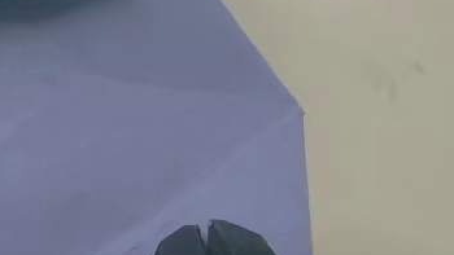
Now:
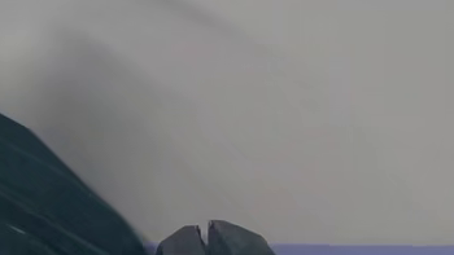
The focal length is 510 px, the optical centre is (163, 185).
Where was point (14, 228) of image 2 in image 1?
moved
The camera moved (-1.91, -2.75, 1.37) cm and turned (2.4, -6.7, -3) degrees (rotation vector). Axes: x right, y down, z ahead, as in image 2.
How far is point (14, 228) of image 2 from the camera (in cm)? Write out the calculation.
In image 1: it moved, so can't triangulate
Depth ≈ 8.6 cm
